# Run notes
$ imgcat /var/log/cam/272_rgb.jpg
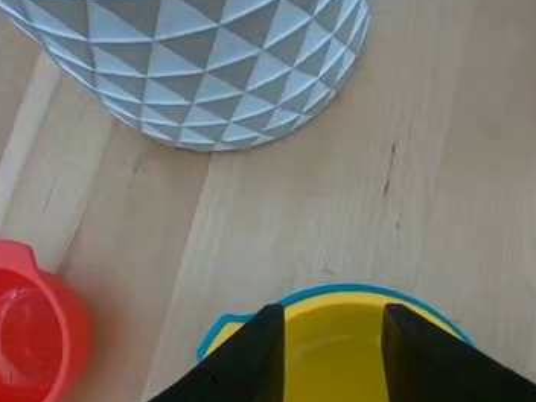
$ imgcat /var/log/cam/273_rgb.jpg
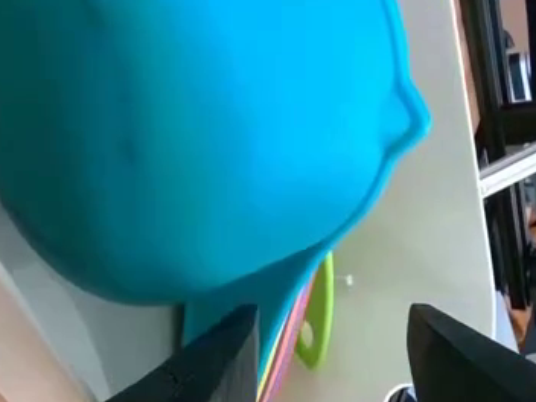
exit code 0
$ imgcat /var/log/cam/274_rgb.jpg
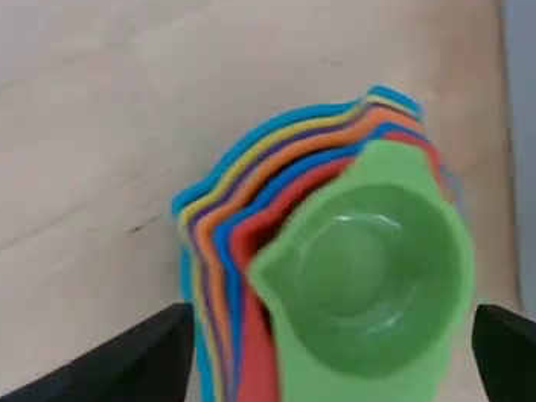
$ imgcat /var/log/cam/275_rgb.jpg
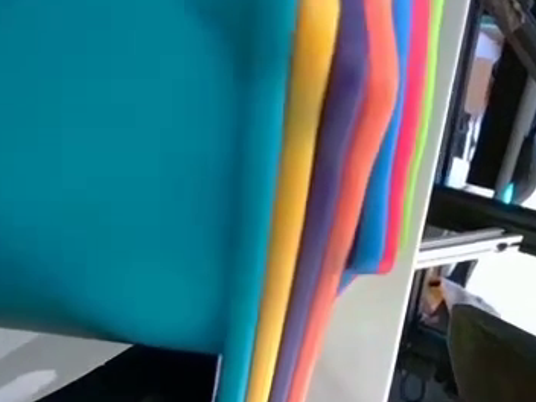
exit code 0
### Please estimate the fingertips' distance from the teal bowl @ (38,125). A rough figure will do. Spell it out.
Seven centimetres.

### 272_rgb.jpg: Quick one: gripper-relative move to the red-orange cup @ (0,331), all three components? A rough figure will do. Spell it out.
Thirteen centimetres to the left / five centimetres down / eight centimetres forward.

